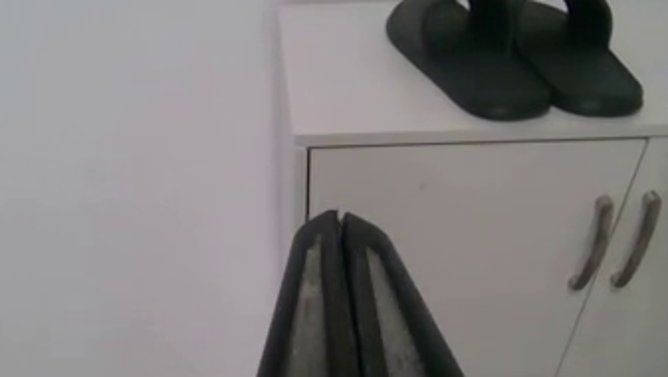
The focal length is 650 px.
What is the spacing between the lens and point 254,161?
66.2cm

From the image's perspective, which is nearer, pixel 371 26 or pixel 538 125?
pixel 538 125

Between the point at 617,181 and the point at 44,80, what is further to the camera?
the point at 44,80

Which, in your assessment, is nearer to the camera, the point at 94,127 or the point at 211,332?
the point at 94,127

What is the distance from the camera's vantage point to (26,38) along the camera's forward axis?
0.57 meters

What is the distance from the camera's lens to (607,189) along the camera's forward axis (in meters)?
0.43

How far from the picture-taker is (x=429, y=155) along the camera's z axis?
1.295 feet

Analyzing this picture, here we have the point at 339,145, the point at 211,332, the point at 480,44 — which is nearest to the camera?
the point at 339,145

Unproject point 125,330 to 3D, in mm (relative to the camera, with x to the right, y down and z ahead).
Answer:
(-256, 172, 763)

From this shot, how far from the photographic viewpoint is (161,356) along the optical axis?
793mm

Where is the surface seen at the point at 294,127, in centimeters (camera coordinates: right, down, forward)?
(-2.5, -3.4, 37.8)

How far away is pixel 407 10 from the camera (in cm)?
49.0

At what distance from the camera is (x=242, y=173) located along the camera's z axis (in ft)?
2.19

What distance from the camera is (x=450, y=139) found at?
0.39 meters

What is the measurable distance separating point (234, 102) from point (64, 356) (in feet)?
1.33

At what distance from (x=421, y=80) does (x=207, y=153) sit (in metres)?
0.28

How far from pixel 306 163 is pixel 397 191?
6.1cm

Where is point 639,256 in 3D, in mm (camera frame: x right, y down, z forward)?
(206, 47, 457)

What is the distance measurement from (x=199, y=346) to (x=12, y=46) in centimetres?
40.7

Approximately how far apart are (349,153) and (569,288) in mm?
205

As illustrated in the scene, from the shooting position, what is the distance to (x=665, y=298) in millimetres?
493

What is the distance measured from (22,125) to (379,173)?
39.3cm

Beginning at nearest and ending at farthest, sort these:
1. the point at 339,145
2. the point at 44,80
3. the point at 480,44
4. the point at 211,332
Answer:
the point at 339,145
the point at 480,44
the point at 44,80
the point at 211,332
